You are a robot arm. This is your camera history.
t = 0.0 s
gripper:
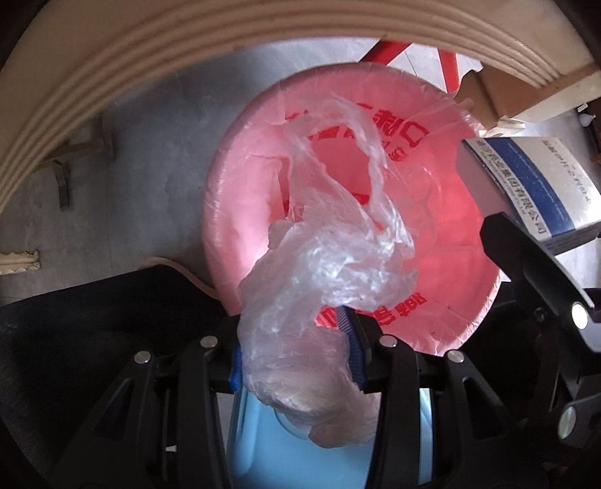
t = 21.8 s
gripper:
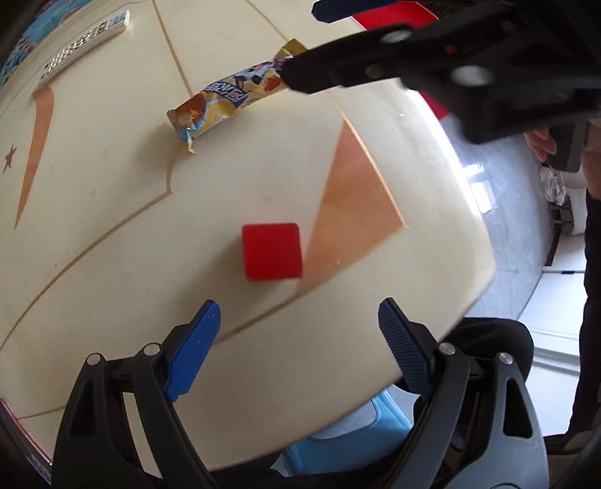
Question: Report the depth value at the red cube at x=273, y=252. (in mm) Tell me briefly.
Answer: Looks like 113 mm.

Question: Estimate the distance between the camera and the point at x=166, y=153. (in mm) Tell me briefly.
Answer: I'd say 130 mm.

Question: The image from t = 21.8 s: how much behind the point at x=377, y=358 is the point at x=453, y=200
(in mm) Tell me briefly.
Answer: The gap is 28 mm.

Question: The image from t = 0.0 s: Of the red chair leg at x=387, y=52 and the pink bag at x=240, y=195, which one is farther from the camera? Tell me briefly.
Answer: Looks like the red chair leg.

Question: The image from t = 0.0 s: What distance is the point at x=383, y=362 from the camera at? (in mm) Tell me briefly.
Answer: Approximately 68 mm.

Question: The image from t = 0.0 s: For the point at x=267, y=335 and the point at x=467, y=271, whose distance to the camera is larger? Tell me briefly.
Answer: The point at x=467, y=271 is further away.

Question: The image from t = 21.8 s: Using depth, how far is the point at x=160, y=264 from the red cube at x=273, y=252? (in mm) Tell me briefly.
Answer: approx 76 mm

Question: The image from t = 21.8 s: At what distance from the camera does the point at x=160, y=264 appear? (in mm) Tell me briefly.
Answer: Somewhere near 126 mm.

